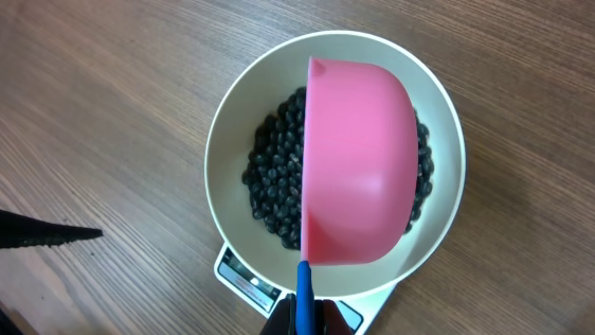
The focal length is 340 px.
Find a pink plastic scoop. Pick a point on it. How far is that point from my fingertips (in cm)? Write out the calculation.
Where the fingertips would meet: at (308, 316), depth ≈ 9.5 cm
Pink plastic scoop: at (360, 159), depth ≈ 10.4 cm
Forward = object depth - fingertip depth = 10.4 - 9.5 = 0.9 cm
Right of the fingertips ≈ 1.6 cm
Down from the fingertips ≈ -4.4 cm
Distance = √(forward² + right² + down²) = √(0.9² + 1.6² + (-4.4)²) = 4.8 cm
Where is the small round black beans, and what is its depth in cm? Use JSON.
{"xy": [270, 181], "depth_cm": 26.9}
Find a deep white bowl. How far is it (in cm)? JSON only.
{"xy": [222, 138], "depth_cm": 24.9}
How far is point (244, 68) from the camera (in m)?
0.350
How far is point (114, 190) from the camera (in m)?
0.407
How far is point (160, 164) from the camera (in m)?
0.385
